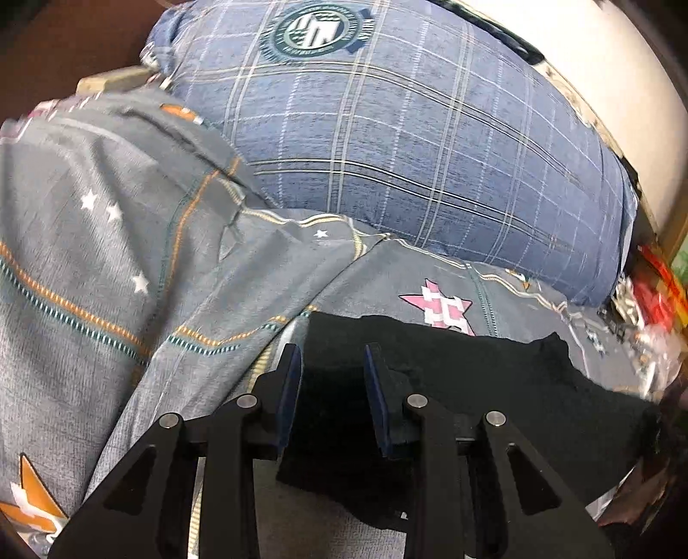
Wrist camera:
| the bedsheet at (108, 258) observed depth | 13.4 centimetres |
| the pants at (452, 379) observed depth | 16.1 centimetres |
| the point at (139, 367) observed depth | 13.7 centimetres |
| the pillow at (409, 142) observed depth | 33.1 centimetres |
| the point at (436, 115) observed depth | 31.4 centimetres |
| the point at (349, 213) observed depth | 38.6 centimetres |
